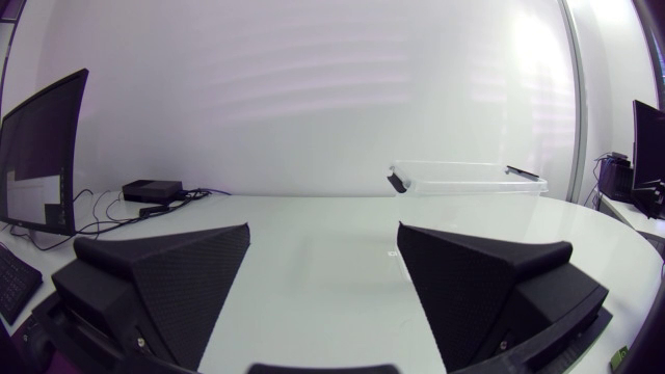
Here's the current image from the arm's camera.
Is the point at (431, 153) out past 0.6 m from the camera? yes
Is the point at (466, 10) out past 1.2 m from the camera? no
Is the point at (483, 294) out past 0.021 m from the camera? yes
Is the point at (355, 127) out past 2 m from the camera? no
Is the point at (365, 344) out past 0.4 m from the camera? no
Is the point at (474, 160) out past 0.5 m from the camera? yes
